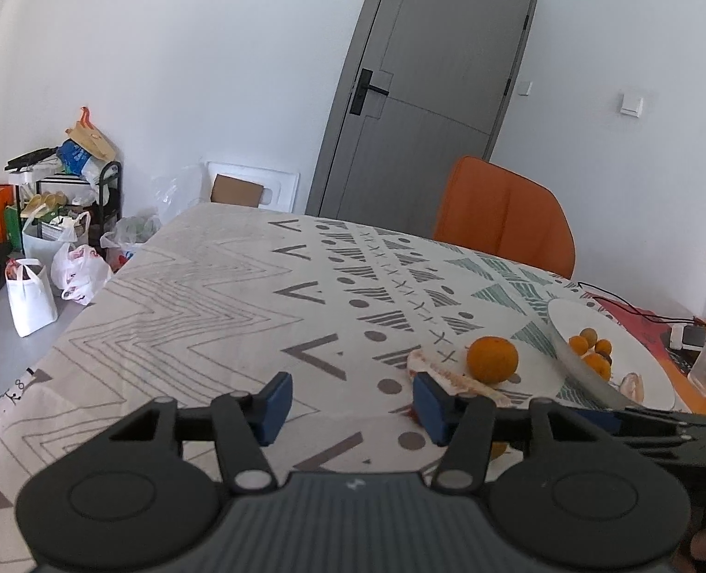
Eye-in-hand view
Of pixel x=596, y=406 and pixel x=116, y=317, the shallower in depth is pixel x=116, y=317.
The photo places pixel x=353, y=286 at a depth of thirty-three centimetres.
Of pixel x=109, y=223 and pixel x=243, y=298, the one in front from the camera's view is pixel x=243, y=298.
